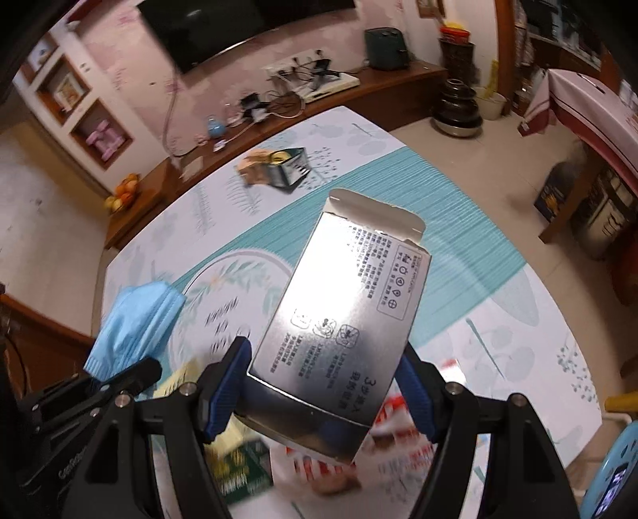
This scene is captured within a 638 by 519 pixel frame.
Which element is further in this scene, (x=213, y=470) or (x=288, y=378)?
(x=213, y=470)

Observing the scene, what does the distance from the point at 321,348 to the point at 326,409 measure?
0.03 metres

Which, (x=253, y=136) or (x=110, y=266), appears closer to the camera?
(x=110, y=266)

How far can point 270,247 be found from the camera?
0.28 meters

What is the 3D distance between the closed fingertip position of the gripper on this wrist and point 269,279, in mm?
150

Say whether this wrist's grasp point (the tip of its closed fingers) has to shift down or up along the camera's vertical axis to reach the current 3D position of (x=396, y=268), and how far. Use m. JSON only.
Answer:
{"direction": "up", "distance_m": 0.039}

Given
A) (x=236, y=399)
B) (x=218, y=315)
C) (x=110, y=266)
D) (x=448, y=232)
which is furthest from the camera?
(x=110, y=266)

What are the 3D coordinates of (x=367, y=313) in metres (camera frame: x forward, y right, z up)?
(0.099, 0.020, -0.016)

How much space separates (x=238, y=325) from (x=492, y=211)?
1137 mm

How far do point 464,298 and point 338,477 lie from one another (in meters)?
0.18

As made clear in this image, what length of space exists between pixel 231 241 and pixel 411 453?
30.9 centimetres

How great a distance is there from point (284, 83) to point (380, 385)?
1.59 meters

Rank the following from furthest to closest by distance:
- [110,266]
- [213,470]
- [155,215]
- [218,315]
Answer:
[155,215] → [110,266] → [218,315] → [213,470]

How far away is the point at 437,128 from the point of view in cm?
120.3

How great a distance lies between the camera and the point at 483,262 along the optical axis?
20.1 cm

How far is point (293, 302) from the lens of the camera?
103 millimetres

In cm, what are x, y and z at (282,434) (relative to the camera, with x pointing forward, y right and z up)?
(8.6, -1.6, -6.7)

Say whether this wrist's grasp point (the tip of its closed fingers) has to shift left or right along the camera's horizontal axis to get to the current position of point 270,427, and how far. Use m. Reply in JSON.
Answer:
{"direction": "left", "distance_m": 0.022}

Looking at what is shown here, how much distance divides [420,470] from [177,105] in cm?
164.7

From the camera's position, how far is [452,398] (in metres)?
0.07

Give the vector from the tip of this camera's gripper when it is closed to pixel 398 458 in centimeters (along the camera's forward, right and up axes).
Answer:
(0.4, 5.6, -9.6)

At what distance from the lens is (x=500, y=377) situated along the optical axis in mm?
153

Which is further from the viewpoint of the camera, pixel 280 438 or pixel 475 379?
pixel 475 379

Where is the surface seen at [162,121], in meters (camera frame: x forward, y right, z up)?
(0.979, -0.918, 0.893)

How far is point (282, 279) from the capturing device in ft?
0.85

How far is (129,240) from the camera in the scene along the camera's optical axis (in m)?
0.97

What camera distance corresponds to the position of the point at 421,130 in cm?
122.8
